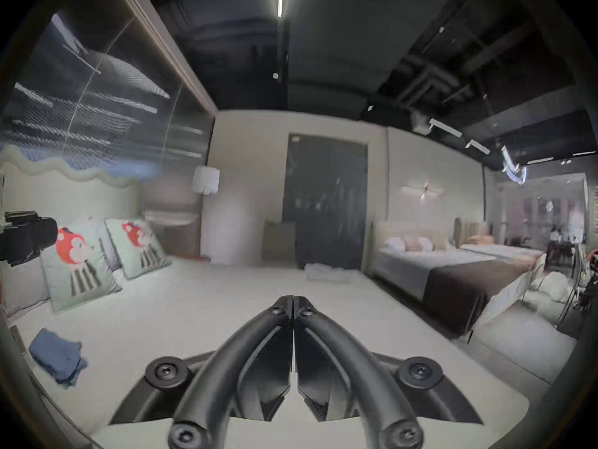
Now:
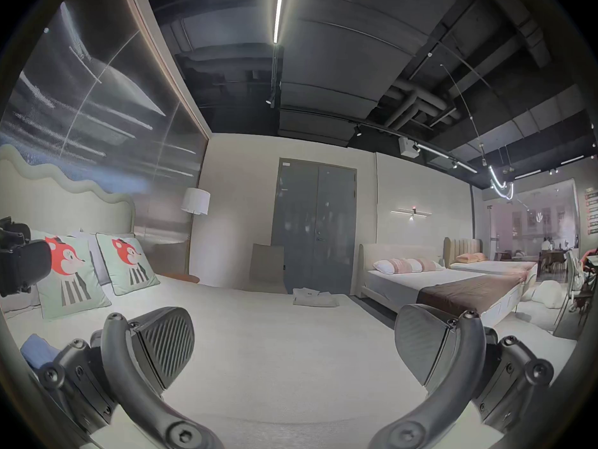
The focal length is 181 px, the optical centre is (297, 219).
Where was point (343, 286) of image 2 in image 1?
[355, 263]
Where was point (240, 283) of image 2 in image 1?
[252, 260]
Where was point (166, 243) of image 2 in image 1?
[177, 224]
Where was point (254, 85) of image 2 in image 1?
[260, 59]
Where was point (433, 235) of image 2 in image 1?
[445, 215]
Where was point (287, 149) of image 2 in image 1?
[296, 124]
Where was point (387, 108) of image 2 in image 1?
[398, 82]
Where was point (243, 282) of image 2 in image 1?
[255, 260]
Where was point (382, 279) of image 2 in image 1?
[392, 257]
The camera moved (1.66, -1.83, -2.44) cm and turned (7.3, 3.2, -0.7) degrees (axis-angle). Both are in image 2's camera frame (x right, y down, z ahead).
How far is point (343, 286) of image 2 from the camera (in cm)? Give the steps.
Same point in image 1: (355, 263)
Lens distortion: small
Corrected for the turn = (355, 263) rotated by (-7.3, -3.2, 0.7) degrees = (345, 288)
Shift in x = 345 - 343 = 2 px, too small to triangulate
Depth ≈ 298.8 cm
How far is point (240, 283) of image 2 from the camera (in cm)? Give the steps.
Same point in image 1: (252, 260)
Lens distortion: small
Corrected for the turn = (252, 260) rotated by (-7.3, -3.2, 0.7) degrees = (238, 285)
Shift in x = 238 - 240 = -2 px, too small to triangulate
Depth ≈ 274.0 cm
